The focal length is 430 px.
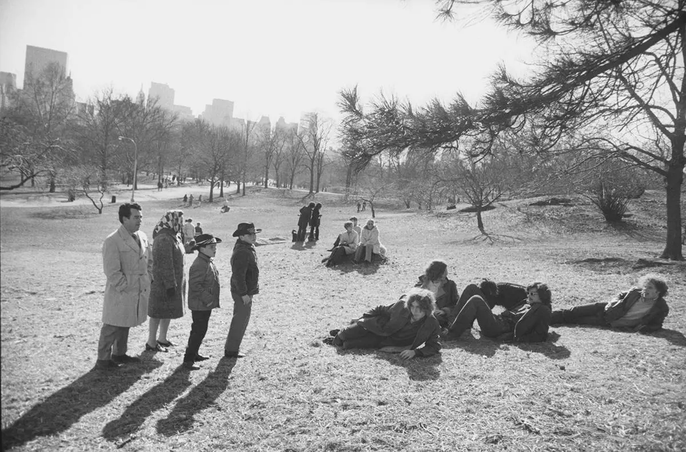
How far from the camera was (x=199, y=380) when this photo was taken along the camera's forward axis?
4297mm

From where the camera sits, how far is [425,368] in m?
4.63

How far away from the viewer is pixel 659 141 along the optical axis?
8.24 metres

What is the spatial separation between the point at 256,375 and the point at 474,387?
2.19m

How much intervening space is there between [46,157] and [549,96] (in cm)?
364

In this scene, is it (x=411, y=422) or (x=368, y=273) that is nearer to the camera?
(x=411, y=422)

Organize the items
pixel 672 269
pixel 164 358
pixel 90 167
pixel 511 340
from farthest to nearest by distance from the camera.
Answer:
pixel 672 269, pixel 511 340, pixel 164 358, pixel 90 167

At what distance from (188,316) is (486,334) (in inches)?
178

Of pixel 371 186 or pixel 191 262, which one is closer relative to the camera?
pixel 191 262

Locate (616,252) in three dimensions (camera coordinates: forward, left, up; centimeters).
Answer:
(1255, -797, -77)

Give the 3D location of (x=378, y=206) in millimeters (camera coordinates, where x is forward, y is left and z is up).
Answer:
(46906, -3887, 2146)

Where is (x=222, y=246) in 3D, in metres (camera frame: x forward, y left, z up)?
(15.96, 4.48, -0.75)

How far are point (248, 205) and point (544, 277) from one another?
3279 cm

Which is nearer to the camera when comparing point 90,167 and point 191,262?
point 90,167

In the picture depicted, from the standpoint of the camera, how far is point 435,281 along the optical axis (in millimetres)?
6469

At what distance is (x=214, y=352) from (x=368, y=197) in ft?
117

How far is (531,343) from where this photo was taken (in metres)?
5.50

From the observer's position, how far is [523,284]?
9.35 meters

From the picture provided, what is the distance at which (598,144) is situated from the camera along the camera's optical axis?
326 inches

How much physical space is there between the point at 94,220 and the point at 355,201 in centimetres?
4145

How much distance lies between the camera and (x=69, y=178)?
342cm

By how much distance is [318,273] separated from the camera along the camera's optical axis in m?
11.1

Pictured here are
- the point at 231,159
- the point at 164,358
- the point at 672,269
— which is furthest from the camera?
the point at 231,159
